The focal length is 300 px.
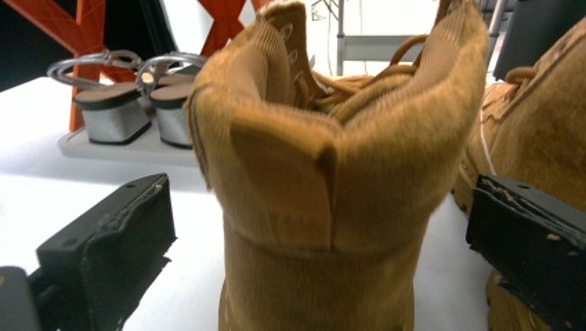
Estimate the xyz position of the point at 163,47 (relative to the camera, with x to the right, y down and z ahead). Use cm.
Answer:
(-65.1, -59.6, 151.1)

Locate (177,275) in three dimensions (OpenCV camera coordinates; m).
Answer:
(-0.075, 0.072, 0.194)

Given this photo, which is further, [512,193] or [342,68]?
[342,68]

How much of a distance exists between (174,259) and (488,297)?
192 millimetres

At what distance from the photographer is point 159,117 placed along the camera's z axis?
28.9 centimetres

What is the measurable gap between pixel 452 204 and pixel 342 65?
1.600m

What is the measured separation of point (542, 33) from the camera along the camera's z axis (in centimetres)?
133.5

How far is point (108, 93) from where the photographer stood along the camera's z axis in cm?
30.7

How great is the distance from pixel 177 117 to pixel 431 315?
253mm

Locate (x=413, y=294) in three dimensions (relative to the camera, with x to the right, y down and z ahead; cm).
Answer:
(6.9, 7.3, 16.9)

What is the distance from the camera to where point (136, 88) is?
0.322 metres

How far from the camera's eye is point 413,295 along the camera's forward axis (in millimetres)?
168

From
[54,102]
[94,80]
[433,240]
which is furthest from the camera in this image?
[54,102]

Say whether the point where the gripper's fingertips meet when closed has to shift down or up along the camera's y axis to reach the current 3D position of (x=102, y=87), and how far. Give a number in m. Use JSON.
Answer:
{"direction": "up", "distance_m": 0.091}

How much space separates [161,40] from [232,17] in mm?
1249

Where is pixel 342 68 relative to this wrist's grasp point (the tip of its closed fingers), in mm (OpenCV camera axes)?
(273, -559, 1595)

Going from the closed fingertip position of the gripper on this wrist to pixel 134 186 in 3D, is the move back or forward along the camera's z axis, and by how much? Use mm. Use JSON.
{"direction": "back", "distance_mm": 35}

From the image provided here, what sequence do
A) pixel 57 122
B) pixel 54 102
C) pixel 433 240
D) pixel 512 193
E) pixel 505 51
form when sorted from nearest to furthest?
pixel 512 193 → pixel 433 240 → pixel 57 122 → pixel 54 102 → pixel 505 51

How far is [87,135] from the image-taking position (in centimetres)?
34.0

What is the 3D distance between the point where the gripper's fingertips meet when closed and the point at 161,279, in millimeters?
140

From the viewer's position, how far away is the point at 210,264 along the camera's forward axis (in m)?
0.200

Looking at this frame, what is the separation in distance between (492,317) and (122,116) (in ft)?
1.135

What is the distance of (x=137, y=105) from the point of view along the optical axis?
0.328 metres

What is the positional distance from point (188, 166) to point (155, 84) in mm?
111

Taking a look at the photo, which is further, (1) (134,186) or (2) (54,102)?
(2) (54,102)

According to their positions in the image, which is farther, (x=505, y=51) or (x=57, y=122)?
(x=505, y=51)

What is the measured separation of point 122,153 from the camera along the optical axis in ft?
1.005
